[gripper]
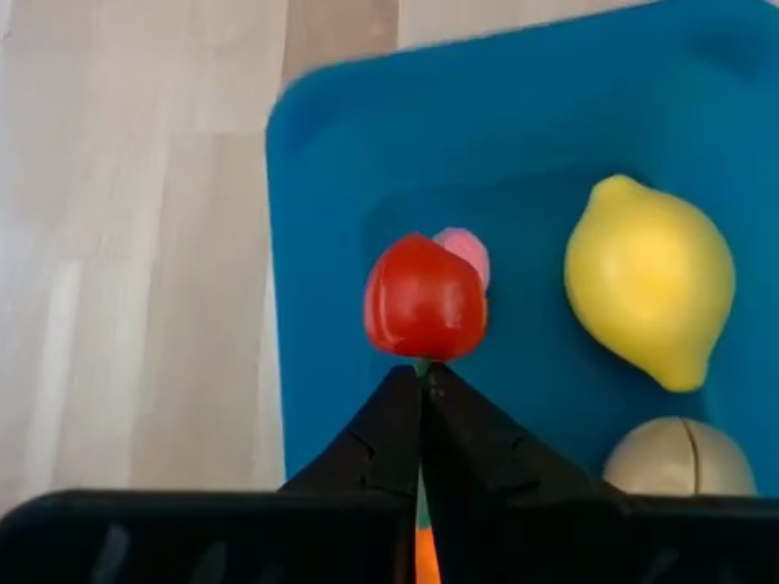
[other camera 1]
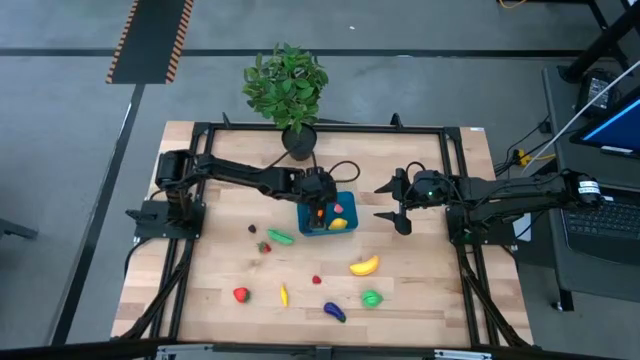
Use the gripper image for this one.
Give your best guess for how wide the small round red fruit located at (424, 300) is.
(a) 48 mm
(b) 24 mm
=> (b)
